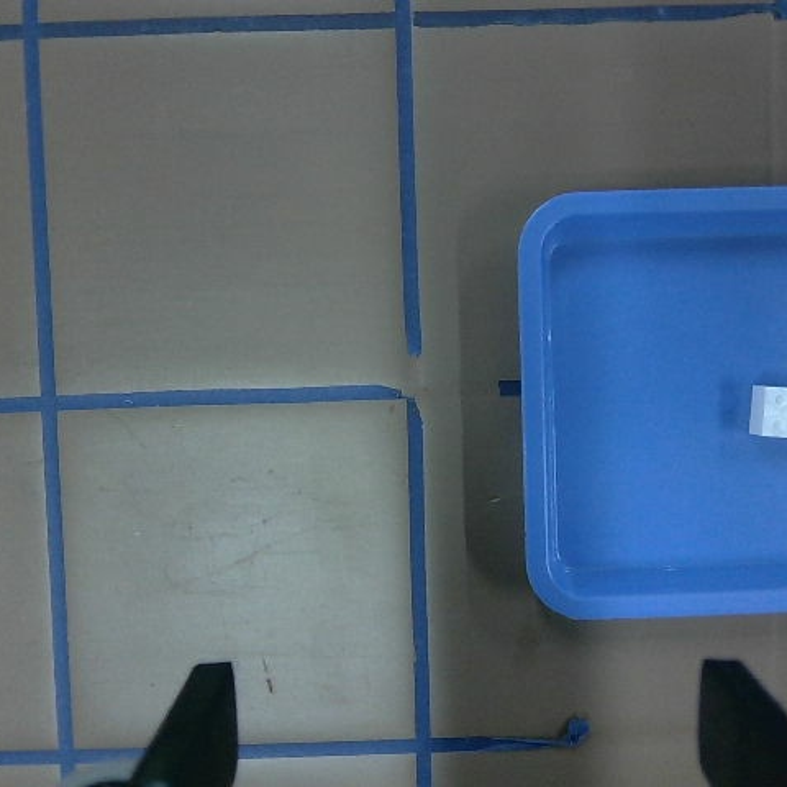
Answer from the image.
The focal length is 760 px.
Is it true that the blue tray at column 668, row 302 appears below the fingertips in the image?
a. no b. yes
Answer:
a.
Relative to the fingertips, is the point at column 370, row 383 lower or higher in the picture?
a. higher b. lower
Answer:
a.
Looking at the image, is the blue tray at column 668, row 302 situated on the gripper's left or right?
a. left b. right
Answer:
b.
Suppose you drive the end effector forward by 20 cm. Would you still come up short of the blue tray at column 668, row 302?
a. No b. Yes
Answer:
b.
